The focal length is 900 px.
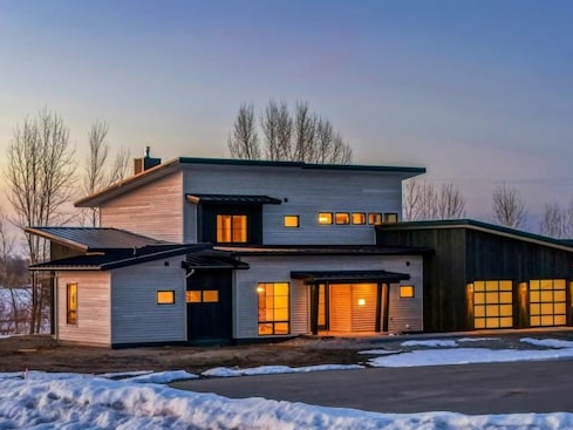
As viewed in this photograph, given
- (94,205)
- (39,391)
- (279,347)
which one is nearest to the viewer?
(39,391)

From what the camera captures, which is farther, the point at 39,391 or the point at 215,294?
the point at 215,294

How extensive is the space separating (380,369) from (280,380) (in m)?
2.82

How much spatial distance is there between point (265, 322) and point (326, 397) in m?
14.6

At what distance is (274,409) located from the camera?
41.6 feet

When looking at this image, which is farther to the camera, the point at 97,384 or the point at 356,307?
the point at 356,307

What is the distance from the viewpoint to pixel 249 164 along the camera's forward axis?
3182 cm

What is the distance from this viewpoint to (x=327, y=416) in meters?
12.1

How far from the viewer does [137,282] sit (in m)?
27.2

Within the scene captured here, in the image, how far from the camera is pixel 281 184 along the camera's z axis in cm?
3266

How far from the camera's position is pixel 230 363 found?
2149 centimetres

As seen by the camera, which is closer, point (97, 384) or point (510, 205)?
point (97, 384)

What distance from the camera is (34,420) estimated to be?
13.9m

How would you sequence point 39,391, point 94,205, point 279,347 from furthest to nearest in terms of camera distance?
point 94,205, point 279,347, point 39,391

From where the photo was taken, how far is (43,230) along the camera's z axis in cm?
3243

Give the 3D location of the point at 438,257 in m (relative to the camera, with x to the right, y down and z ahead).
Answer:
(5.36, 1.48, 31.45)

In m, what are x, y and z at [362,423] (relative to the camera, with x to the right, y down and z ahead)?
(0.98, 2.70, 11.57)

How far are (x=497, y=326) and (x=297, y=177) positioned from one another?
8.98m

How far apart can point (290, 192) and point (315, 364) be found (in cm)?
1261

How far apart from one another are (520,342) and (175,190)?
1305 centimetres

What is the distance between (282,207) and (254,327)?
5.25m

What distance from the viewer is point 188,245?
29370mm

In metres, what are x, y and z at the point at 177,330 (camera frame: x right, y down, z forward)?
(-3.35, 3.57, 27.76)
